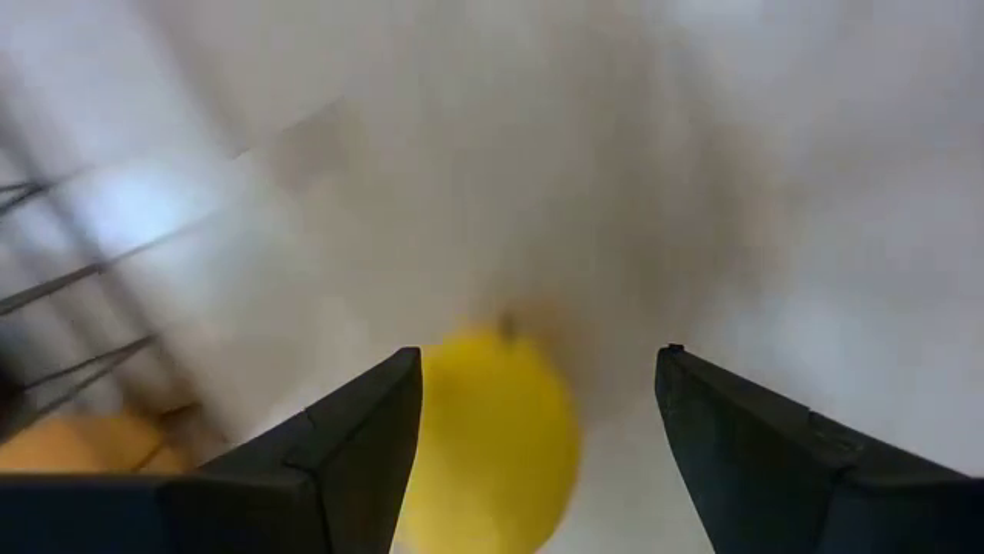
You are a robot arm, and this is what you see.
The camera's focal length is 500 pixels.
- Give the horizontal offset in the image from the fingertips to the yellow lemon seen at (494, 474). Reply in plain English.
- The lateral move that lines the hand up with the yellow lemon seen at (494, 474) is 0.4 in to the left.
